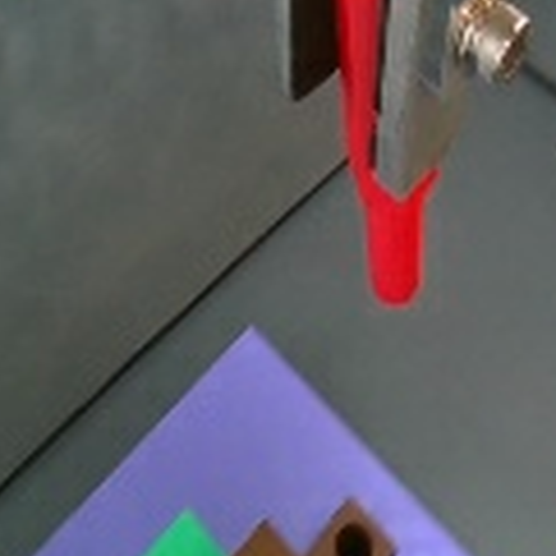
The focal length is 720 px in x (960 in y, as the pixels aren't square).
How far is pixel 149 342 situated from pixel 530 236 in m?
0.292

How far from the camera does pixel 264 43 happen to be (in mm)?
538

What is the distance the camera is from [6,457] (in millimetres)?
444

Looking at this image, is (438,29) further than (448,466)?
No

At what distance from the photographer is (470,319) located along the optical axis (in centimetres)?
50.7

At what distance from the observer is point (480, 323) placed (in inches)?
19.87

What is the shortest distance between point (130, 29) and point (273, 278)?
163 mm

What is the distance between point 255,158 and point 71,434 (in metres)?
0.194

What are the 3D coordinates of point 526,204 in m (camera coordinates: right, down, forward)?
(0.198, -0.044, 0.563)

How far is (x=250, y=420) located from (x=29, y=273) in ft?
0.518

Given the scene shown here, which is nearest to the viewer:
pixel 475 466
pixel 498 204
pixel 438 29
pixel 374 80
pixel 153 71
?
pixel 438 29

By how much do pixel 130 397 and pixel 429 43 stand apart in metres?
0.397

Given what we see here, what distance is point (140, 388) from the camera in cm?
48.2

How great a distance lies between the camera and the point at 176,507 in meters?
0.380

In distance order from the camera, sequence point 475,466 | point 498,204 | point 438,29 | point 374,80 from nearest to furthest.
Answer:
point 438,29 < point 374,80 < point 475,466 < point 498,204

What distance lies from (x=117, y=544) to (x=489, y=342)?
0.885ft

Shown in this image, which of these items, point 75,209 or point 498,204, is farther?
point 498,204

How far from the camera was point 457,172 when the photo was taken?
0.581m

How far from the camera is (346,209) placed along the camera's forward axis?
1.842 ft

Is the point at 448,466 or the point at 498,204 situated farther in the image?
the point at 498,204

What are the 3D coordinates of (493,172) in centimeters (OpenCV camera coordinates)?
(17.8, -6.5, 58.1)

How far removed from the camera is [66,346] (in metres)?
0.463

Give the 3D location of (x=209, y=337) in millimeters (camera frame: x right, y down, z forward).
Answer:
(-47, 31, 502)
